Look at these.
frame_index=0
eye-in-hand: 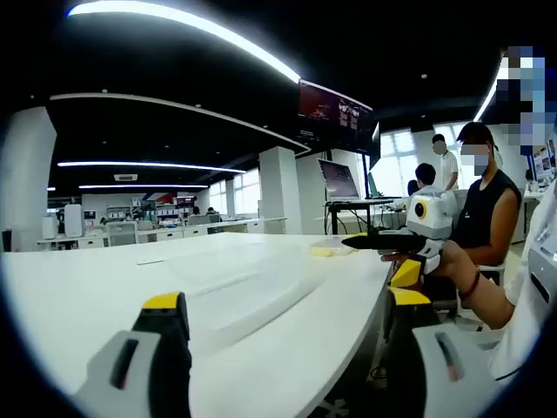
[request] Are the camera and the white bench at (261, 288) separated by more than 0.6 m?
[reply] no
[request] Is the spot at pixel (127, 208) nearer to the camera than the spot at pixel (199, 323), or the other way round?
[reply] the spot at pixel (199, 323)
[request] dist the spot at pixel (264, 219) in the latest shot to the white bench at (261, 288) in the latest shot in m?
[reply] 3.65 m
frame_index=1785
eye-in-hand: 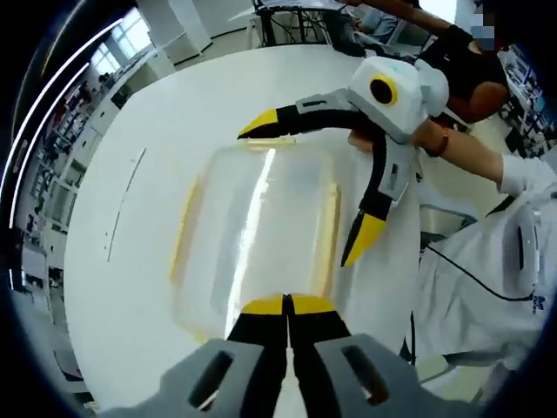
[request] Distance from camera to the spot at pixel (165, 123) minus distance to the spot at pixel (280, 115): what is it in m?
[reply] 0.20 m
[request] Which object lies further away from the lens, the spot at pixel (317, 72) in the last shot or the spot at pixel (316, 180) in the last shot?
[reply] the spot at pixel (317, 72) in the last shot
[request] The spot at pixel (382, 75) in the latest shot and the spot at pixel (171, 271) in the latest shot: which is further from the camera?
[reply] the spot at pixel (171, 271) in the latest shot
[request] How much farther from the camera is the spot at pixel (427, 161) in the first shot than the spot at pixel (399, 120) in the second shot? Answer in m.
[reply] 3.20 m
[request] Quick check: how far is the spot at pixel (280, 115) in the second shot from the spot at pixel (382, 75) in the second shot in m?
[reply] 0.11 m
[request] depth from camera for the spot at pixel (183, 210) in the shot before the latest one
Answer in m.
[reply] 5.02 m
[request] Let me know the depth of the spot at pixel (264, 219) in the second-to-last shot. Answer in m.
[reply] 3.92 m
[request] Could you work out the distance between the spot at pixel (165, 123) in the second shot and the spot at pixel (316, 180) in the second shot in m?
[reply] 0.41 m
